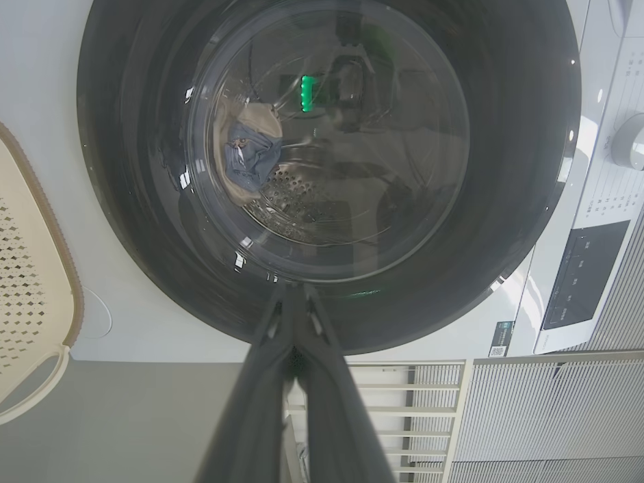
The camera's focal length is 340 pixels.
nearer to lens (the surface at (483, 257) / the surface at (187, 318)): surface at (483, 257)
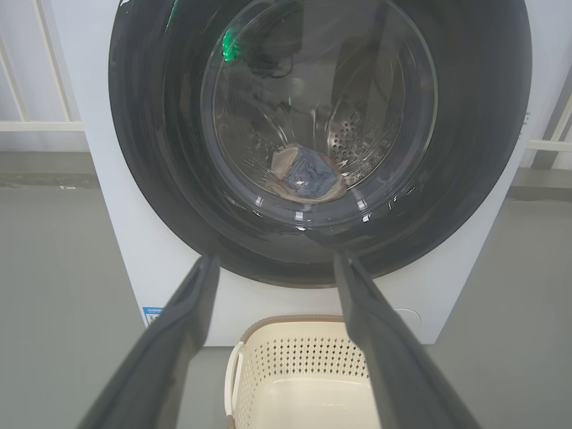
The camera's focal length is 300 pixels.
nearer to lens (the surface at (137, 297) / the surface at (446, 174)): surface at (446, 174)
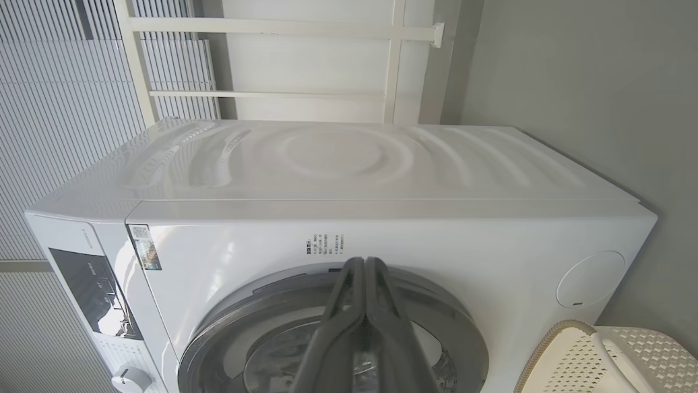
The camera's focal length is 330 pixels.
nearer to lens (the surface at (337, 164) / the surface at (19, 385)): surface at (337, 164)
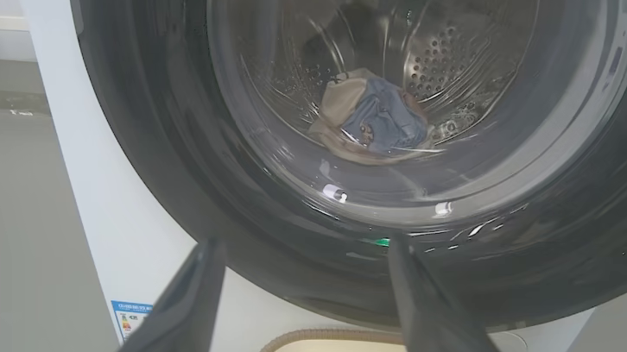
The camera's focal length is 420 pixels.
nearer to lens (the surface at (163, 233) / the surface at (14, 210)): surface at (163, 233)
